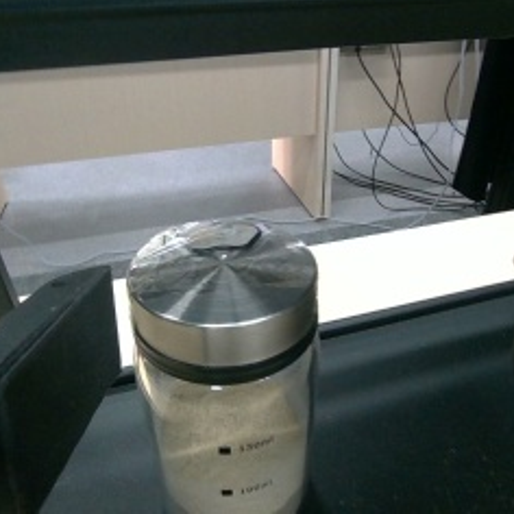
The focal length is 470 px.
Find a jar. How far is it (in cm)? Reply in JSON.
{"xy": [223, 351], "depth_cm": 11.8}
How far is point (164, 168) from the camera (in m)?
2.185
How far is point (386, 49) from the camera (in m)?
1.511
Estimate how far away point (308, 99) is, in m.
1.535
